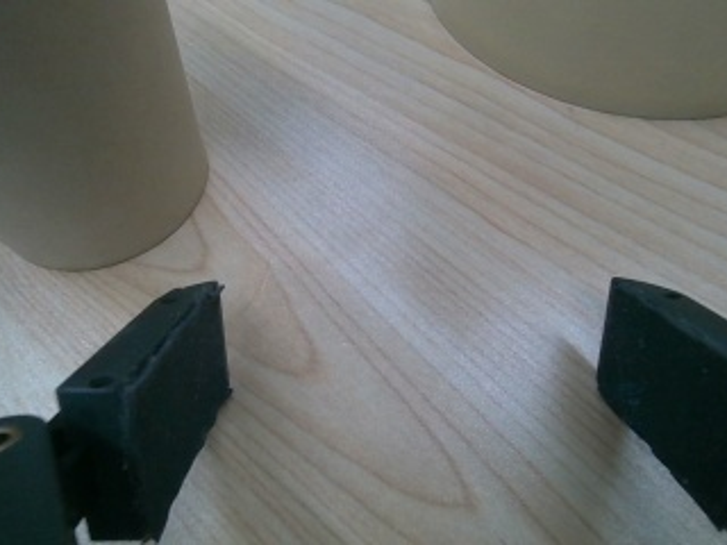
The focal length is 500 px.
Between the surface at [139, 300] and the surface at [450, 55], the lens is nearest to the surface at [139, 300].
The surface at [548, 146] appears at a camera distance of 133mm.
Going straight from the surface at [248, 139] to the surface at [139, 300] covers 53mm.
